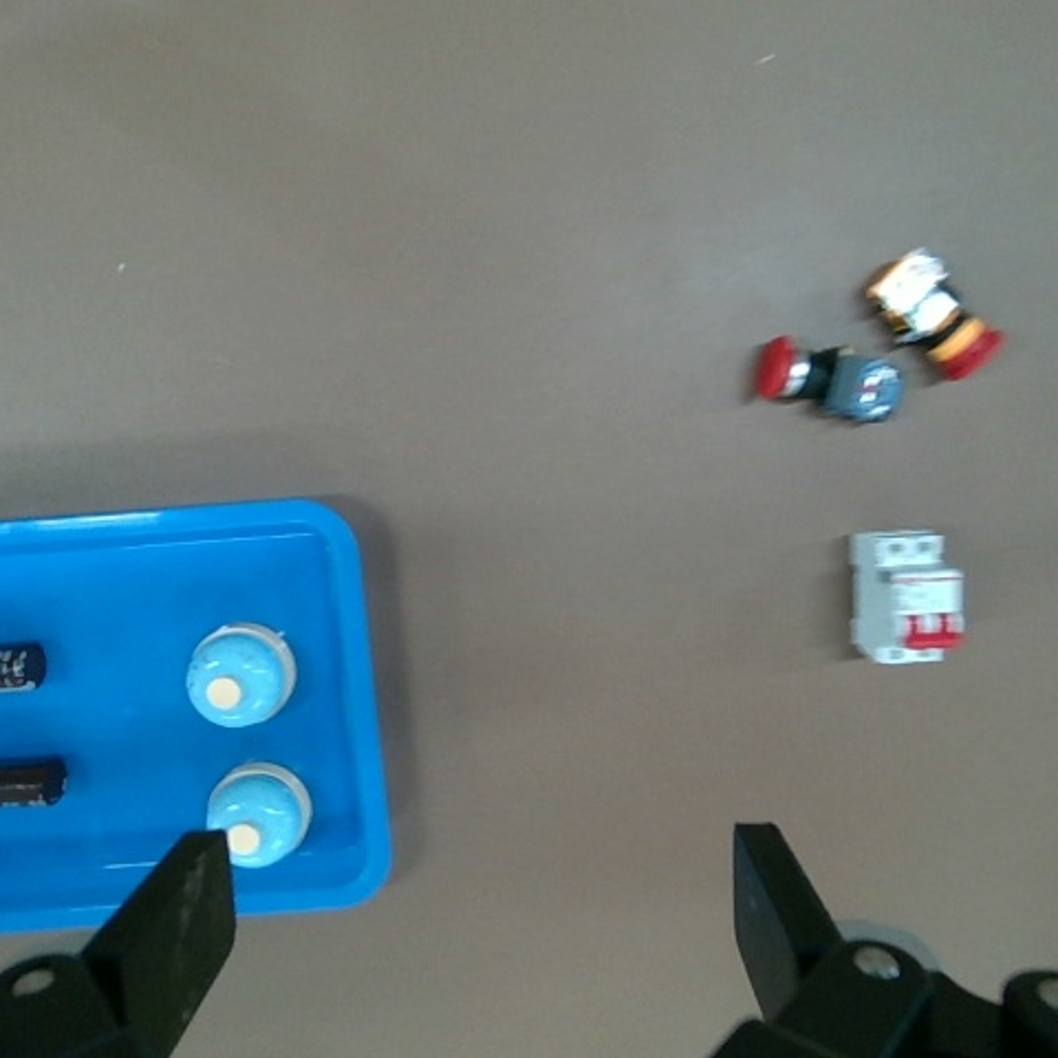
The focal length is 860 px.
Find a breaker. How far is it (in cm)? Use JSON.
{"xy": [909, 596], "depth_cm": 48.0}
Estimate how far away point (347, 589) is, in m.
0.513
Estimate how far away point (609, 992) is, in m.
0.586
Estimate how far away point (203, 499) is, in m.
0.535
